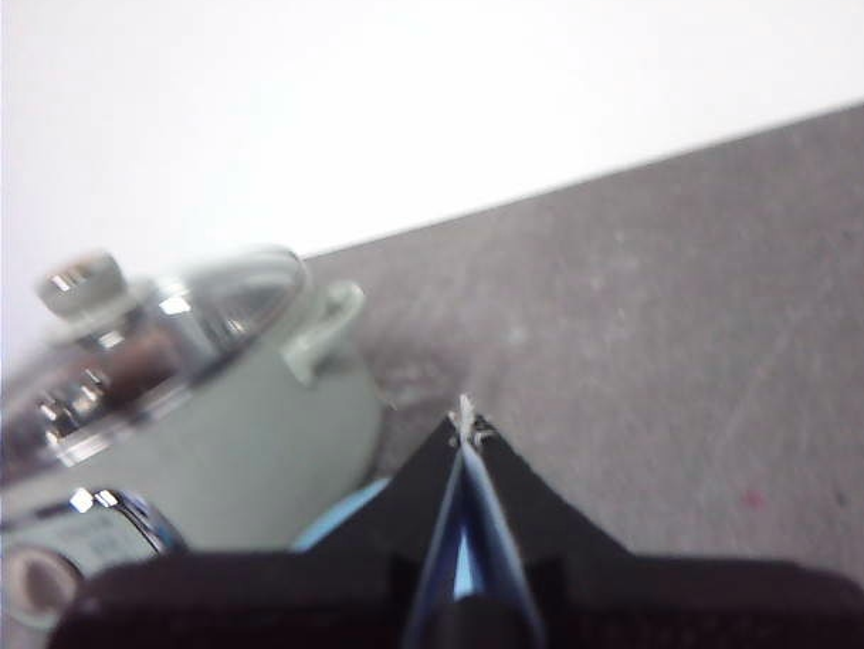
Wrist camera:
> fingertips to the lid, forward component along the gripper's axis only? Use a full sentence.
The gripper's remaining advance to be level with the lid is 281 millimetres.
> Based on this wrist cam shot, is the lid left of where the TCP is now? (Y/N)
Y
